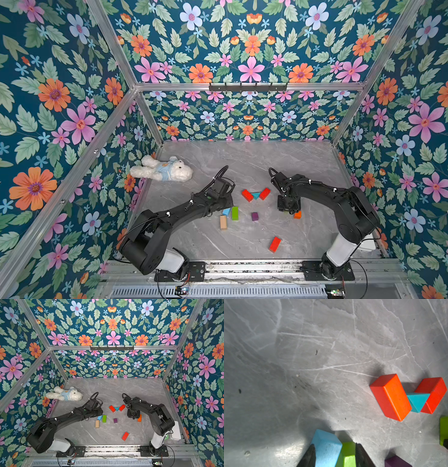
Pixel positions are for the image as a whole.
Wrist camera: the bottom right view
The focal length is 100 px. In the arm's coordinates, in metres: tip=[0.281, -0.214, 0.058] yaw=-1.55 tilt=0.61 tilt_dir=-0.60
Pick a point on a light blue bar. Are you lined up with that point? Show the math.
Light blue bar: pixel (327, 457)
Spot straight below the gripper: (334, 442)
Gap right in the picture ≈ -0.007 m
Gap up in the picture ≈ -0.013 m
Picture right, in the arm's axes = (cos(yaw), sin(yaw)) = (cos(-1.55), sin(-1.55)) = (0.021, -1.000)
Picture up, in the arm's axes = (-sin(yaw), cos(yaw)) = (1.000, 0.021)
Move = gap right × picture right + gap up × picture up = -0.007 × (0.021, -1.000) + (-0.013) × (1.000, 0.021) = (-0.013, 0.007) m
New position = tip + move = (0.281, -0.214) + (-0.013, 0.007) = (0.268, -0.207) m
Length of the move = √((-0.013)² + 0.007²) = 0.015 m
Lined up (within 0.02 m)? 0.015 < 0.02, so yes
